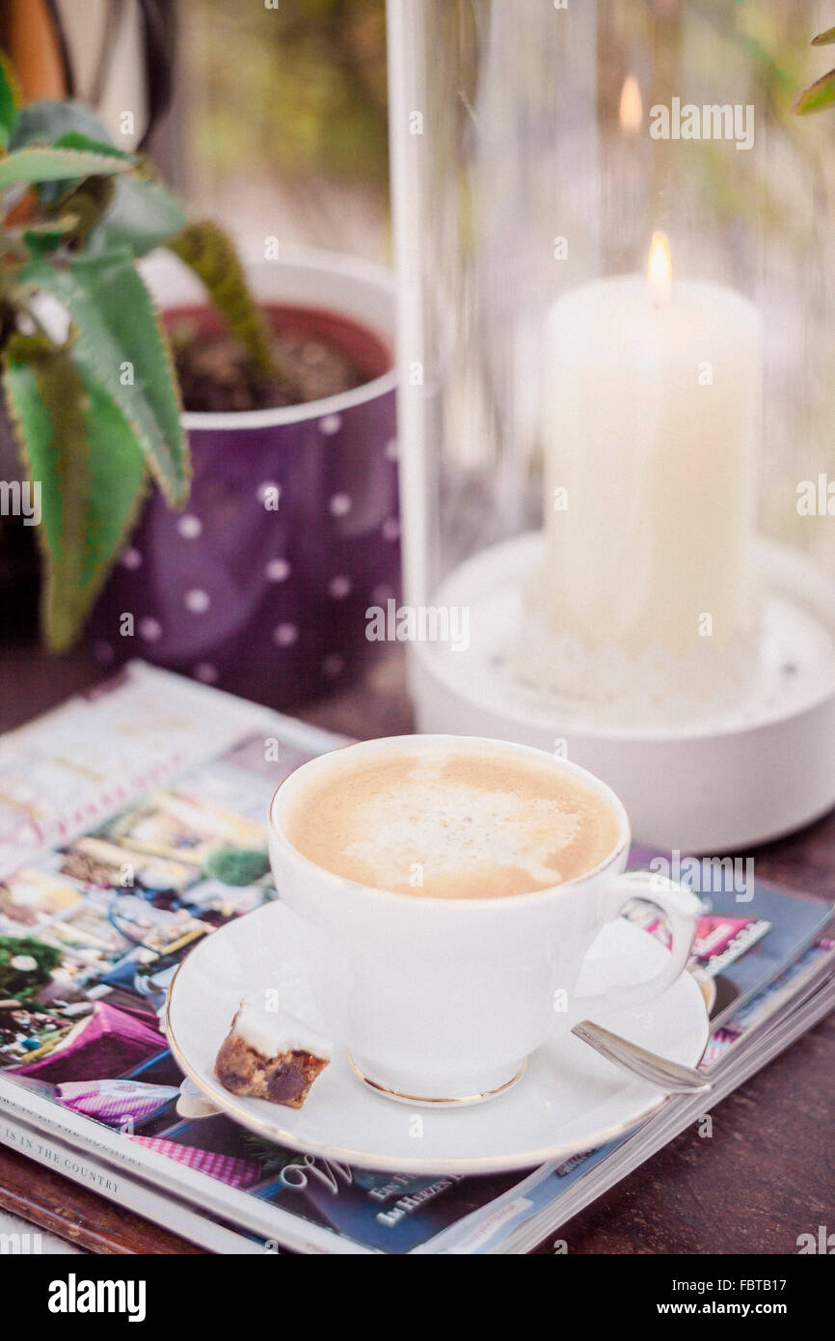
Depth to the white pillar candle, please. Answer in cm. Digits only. 76.1
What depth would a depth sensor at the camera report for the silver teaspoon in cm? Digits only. 63.0
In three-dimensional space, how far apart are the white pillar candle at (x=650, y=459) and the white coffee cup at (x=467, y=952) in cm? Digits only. 22.8
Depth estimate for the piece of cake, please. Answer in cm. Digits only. 64.0
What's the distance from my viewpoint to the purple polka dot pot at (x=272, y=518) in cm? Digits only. 86.0
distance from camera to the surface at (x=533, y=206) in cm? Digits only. 82.2
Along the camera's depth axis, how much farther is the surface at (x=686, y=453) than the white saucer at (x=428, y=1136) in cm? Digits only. 13.8
